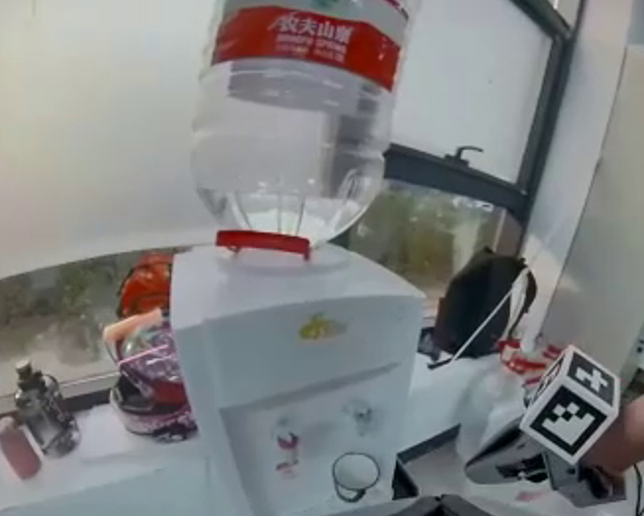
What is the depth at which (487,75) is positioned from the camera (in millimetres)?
984

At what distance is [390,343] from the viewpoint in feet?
1.24

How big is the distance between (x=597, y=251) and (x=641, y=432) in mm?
1113

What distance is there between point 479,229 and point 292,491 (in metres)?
1.29

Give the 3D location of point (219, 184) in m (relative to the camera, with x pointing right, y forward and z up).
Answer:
(-0.111, 0.348, 0.081)

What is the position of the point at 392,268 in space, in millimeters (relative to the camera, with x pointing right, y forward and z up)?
(274, 1179, -37)

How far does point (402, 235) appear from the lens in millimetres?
1149

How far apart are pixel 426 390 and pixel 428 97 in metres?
0.99

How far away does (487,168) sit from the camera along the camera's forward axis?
1.12 m

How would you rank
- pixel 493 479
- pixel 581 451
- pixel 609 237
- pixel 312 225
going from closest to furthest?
pixel 581 451, pixel 493 479, pixel 312 225, pixel 609 237

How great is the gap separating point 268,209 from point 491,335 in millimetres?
951

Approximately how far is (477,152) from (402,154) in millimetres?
365

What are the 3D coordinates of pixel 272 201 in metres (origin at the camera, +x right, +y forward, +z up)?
(-0.053, 0.343, 0.060)

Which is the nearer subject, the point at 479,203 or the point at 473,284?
the point at 473,284

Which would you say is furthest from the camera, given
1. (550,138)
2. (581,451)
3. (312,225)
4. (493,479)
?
(550,138)

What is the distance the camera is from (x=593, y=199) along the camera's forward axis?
905 mm

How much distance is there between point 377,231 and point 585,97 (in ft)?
3.60

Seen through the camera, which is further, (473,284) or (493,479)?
(473,284)

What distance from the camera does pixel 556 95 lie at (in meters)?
1.05

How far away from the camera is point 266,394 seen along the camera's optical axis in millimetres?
321

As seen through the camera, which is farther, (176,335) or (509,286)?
(509,286)

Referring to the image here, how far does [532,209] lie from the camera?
1175 mm

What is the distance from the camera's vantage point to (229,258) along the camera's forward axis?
0.42 m
